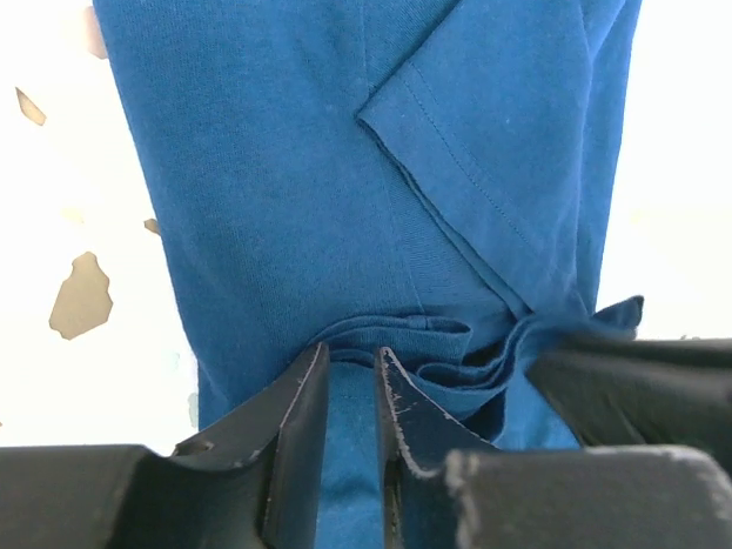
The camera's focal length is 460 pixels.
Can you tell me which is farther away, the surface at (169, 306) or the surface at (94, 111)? the surface at (169, 306)
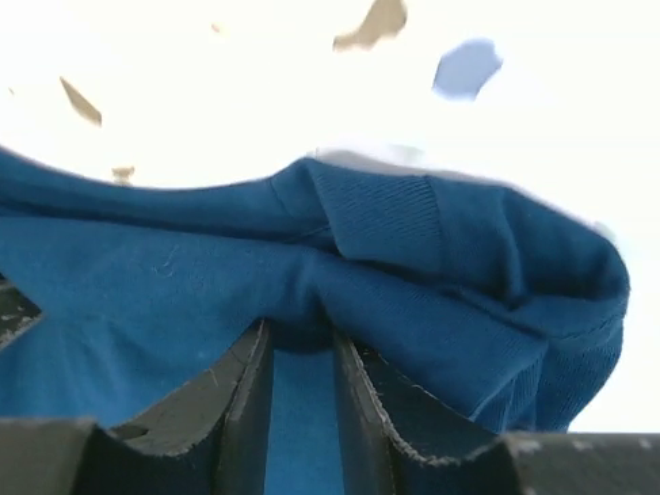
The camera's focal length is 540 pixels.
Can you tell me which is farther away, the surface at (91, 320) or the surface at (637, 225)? the surface at (91, 320)
